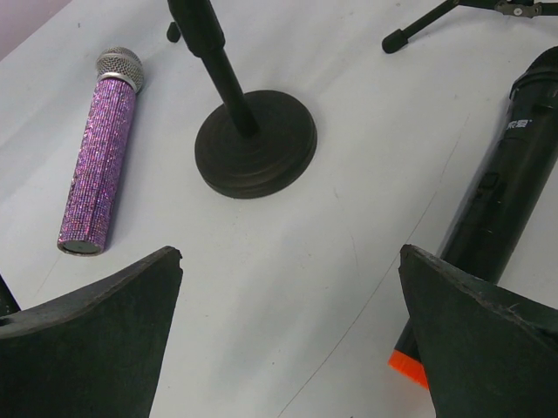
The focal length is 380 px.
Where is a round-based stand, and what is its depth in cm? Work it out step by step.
Position in the image: (250, 167)
Endpoints: (199, 171), (312, 118)
Size in the image = √((312 - 199)² + (171 - 118)²) = 125 px
Real size ≈ 11.0 cm
Depth = focal length × real size / size in the image = 380 × 11.0 / 125 = 33.4 cm
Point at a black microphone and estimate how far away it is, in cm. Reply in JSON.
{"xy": [553, 96], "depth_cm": 23.3}
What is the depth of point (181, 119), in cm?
39.0
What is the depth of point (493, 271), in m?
0.211
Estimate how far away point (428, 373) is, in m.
0.120
